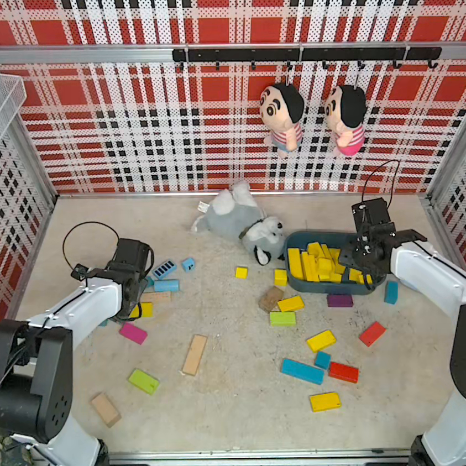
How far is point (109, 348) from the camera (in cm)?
91.6
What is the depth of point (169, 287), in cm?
101.9
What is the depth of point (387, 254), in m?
0.679
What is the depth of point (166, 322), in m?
0.969
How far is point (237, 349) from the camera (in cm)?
93.2
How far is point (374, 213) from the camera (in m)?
0.752
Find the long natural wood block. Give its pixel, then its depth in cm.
(191, 366), 89.2 cm
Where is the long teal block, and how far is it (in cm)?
(296, 368), 89.2 cm
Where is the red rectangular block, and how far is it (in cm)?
(349, 374), 88.6 cm
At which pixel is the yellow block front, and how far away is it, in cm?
(326, 401), 84.6 cm
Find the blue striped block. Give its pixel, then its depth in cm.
(166, 267), 105.4 cm
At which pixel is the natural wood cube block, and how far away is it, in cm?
(105, 407), 82.5 cm
